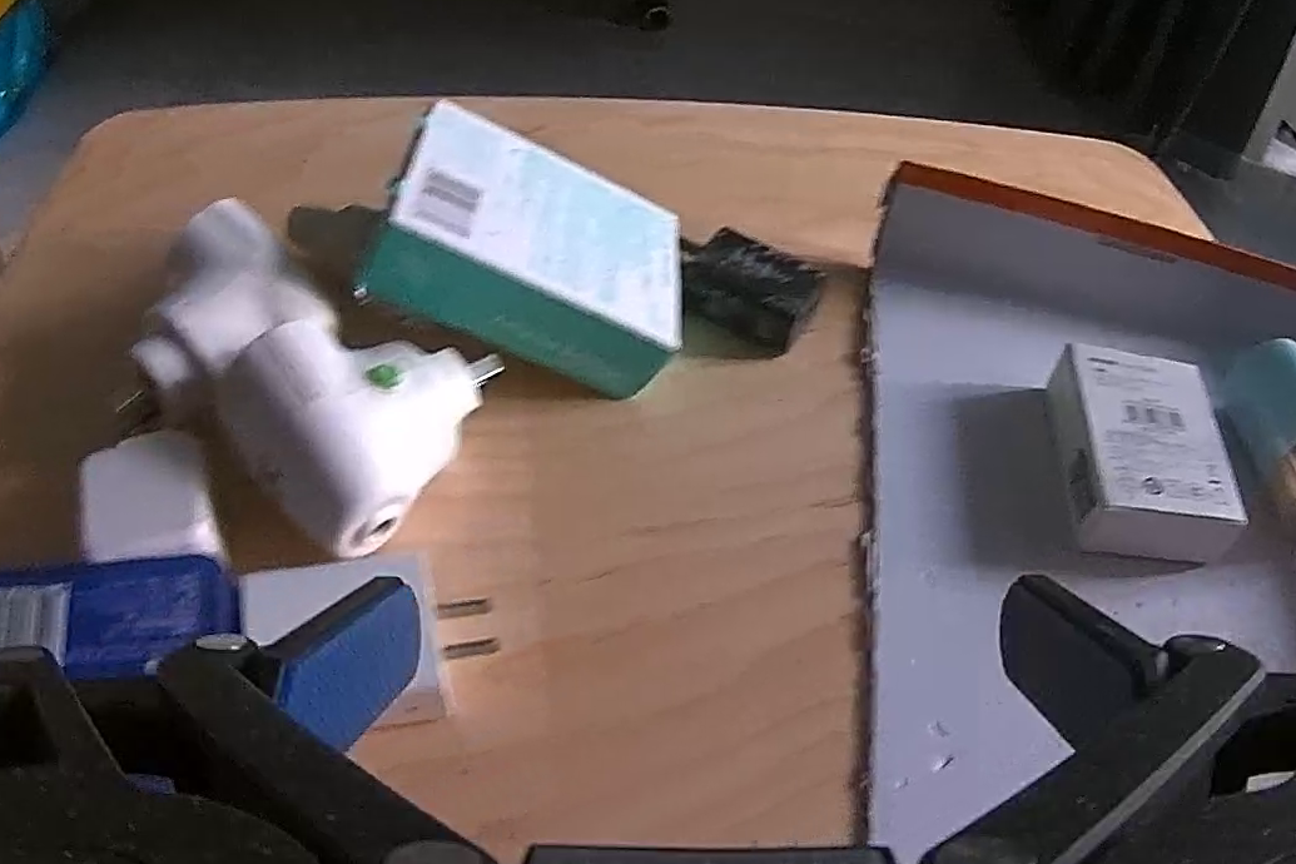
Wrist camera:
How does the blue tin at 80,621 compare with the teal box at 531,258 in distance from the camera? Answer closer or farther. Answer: closer
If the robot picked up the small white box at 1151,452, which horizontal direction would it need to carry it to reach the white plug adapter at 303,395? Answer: left
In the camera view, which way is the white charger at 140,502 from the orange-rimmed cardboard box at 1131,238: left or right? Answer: left
